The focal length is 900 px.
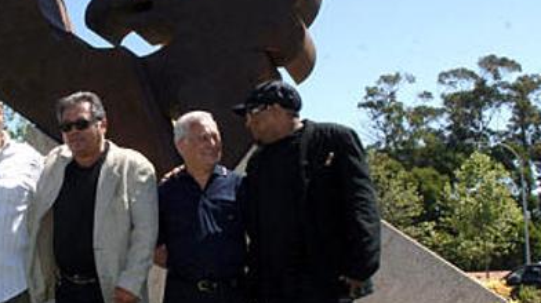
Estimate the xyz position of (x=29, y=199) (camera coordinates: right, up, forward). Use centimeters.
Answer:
(-120, -24, 436)

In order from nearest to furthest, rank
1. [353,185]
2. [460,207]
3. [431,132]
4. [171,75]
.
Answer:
1. [353,185]
2. [171,75]
3. [460,207]
4. [431,132]

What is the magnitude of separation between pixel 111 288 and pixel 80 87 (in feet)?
15.0

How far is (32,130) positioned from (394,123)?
2065 inches

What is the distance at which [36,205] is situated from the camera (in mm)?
4326

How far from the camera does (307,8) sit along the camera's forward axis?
8.12 meters

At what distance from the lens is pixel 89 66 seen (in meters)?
8.41

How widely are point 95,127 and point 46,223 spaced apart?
56cm

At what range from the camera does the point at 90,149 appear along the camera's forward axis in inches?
168

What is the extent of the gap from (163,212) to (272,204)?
1.86ft

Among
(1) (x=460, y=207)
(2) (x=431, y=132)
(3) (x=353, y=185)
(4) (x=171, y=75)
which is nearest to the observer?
(3) (x=353, y=185)

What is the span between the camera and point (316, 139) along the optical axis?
13.6 feet

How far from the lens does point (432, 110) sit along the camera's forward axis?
2605 inches

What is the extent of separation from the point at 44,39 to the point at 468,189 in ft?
120

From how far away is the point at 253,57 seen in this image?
26.1 ft

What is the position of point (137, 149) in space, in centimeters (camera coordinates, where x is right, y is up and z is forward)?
(-125, 2, 836)

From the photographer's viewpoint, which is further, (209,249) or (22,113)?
(22,113)

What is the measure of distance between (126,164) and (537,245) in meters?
50.0

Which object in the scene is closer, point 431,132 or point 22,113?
point 22,113

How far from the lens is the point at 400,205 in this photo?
41.2 metres

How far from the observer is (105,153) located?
436 cm

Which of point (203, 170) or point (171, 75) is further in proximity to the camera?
point (171, 75)

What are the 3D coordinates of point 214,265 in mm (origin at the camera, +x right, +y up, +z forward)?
(-257, -520, 4098)
